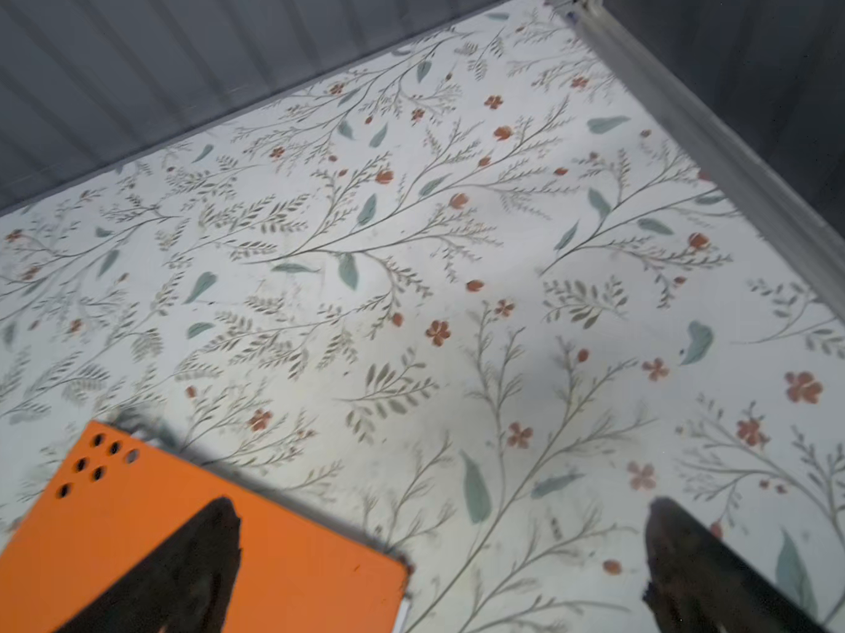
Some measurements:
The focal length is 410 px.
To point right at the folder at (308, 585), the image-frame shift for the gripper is down.
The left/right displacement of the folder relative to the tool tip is 70 mm to the left.
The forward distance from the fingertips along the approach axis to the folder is 66 mm.
